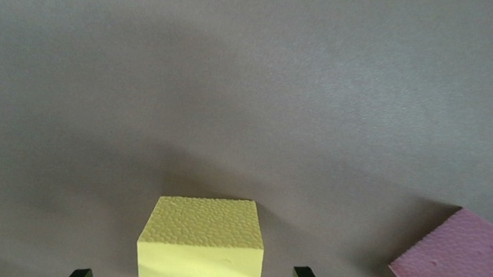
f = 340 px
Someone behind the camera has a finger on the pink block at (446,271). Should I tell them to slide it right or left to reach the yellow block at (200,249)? Left.
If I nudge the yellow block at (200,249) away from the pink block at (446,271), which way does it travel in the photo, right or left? Left.
